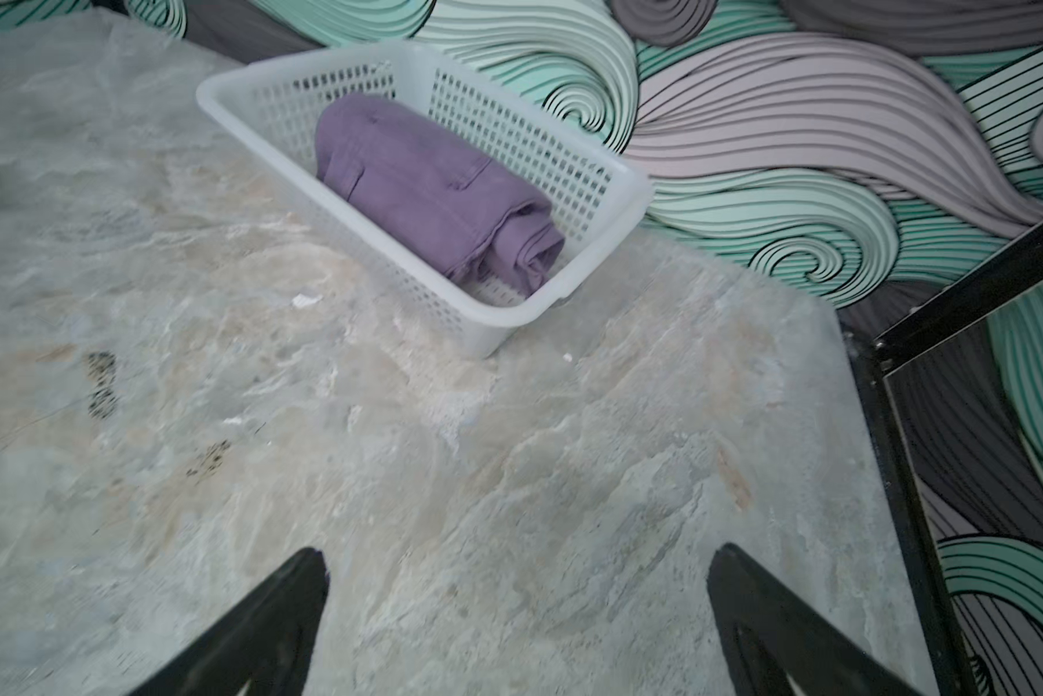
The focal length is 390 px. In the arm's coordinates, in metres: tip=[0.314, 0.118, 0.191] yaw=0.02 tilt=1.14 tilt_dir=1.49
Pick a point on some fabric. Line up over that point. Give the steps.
Fabric: pixel (427, 187)
Spot straight below the gripper: (440, 629)
Error right in the picture ≈ -0.052 m
Error up in the picture ≈ 0.293 m
Picture right, in the arm's axes = (cos(yaw), sin(yaw)) = (cos(0.02), sin(0.02)) = (1.000, 0.020)
Picture up, in the arm's axes = (-sin(yaw), cos(yaw)) = (-0.020, 1.000)
Move = error right * picture right + error up * picture up = -0.052 * (1.000, 0.020) + 0.293 * (-0.020, 1.000) = (-0.058, 0.292) m
Goal = tip + move = (0.314, 0.118) + (-0.058, 0.292) = (0.256, 0.410) m
Distance to move = sqrt((-0.058)^2 + 0.292^2) = 0.298 m
Lined up already (within 0.02 m)? 0.298 >= 0.02, so no
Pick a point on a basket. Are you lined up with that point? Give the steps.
Basket: pixel (269, 100)
Spot straight below the gripper: (440, 629)
Error right in the picture ≈ -0.213 m
Error up in the picture ≈ 0.376 m
Picture right, in the arm's axes = (cos(yaw), sin(yaw)) = (cos(0.02), sin(0.02)) = (1.000, 0.020)
Picture up, in the arm's axes = (-sin(yaw), cos(yaw)) = (-0.020, 1.000)
Move = error right * picture right + error up * picture up = -0.213 * (1.000, 0.020) + 0.376 * (-0.020, 1.000) = (-0.221, 0.372) m
Goal = tip + move = (0.314, 0.118) + (-0.221, 0.372) = (0.093, 0.490) m
Distance to move = sqrt((-0.221)^2 + 0.372^2) = 0.433 m
Lined up (within 0.02 m)? 0.433 >= 0.02, so no
